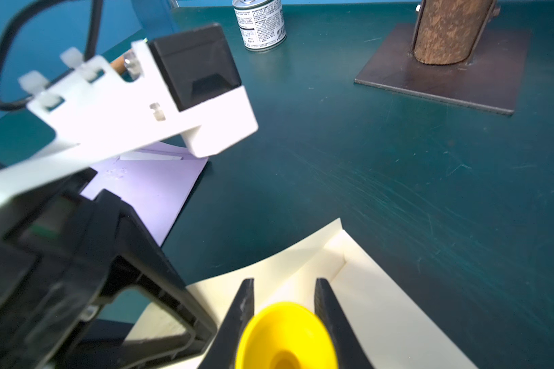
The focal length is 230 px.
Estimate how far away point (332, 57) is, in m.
0.328
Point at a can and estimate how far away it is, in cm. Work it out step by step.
Position in the image: (258, 3)
Opposite edges: (238, 25), (282, 12)
Size in the image = √((282 − 238)² + (25 − 12)²) = 46 px
True size ≈ 7.1 cm
Distance = focal length × true size ÷ size in the image = 230 × 7.1 ÷ 46 = 35.5 cm
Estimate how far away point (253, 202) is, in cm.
20.3
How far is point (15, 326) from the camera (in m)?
0.070
